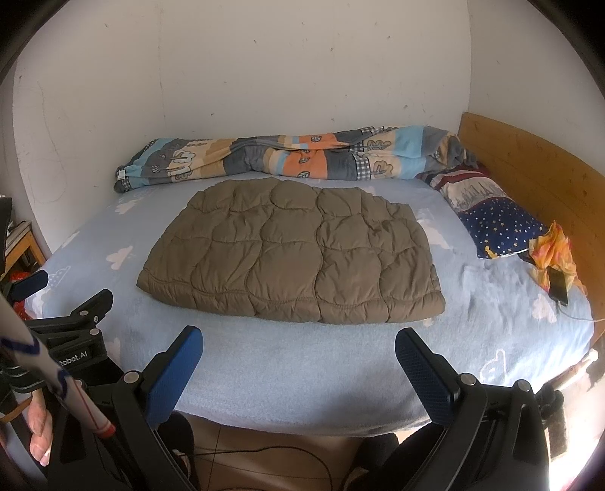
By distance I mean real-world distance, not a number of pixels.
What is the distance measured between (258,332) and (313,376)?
10.7cm

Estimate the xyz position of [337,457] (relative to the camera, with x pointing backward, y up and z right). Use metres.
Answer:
(-0.444, -0.526, 0.103)

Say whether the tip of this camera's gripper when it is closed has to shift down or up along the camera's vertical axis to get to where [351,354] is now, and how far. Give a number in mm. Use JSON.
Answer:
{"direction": "down", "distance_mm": 102}

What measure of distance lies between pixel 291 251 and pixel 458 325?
328 millimetres

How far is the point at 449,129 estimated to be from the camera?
1.072m

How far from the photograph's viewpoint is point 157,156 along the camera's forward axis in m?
0.897

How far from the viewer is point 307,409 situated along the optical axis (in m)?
0.274

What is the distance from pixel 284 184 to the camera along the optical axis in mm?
464

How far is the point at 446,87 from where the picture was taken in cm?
89.0

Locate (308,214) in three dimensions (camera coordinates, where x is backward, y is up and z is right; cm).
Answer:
(-40.9, 8.2, 1.8)

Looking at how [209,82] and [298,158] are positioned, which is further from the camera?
[209,82]

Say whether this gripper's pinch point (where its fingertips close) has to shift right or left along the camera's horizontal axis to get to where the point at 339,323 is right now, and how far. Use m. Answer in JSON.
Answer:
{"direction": "right", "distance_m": 0.058}

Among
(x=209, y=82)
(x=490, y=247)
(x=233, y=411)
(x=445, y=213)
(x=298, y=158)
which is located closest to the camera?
(x=233, y=411)

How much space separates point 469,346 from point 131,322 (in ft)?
2.045

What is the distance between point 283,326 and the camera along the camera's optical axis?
1.144ft

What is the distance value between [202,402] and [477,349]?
17.94 inches

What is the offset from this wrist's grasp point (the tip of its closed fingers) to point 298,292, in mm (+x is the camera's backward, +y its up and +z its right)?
(-185, -7, -1)

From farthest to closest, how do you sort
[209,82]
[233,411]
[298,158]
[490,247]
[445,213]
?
1. [209,82]
2. [298,158]
3. [445,213]
4. [490,247]
5. [233,411]

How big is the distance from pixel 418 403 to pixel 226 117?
1.533 meters

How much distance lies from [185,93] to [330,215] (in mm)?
1376

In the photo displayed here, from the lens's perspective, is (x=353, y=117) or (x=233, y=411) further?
(x=353, y=117)

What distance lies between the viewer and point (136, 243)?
0.552 m

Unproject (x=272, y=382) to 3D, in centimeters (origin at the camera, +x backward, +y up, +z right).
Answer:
(-29.2, -17.2, -3.6)

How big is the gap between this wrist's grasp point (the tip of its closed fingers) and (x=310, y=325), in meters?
0.230

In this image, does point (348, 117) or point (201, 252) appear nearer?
point (201, 252)

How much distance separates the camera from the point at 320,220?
399mm

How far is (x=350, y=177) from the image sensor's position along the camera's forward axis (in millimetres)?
858
